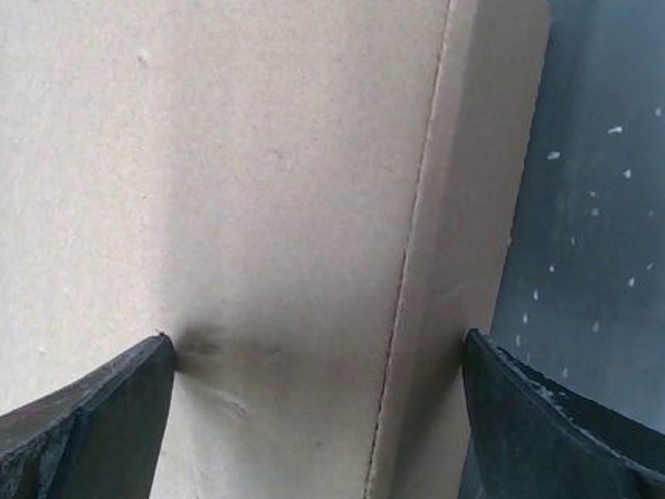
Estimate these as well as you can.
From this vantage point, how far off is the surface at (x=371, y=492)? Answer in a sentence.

The surface at (x=371, y=492) sits 122 millimetres from the camera.

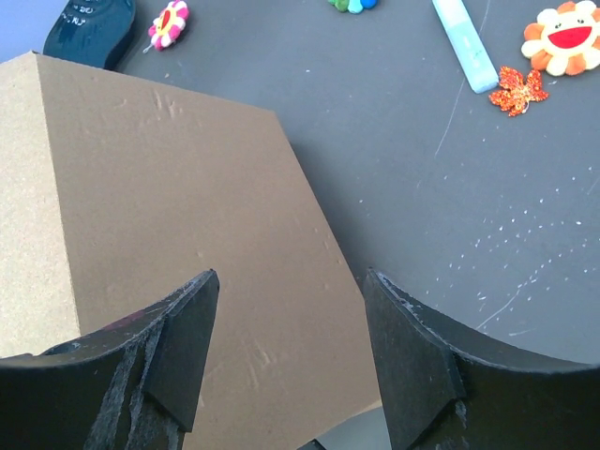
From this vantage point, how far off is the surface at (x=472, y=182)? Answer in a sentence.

The surface at (x=472, y=182) sits 322 millimetres from the camera.

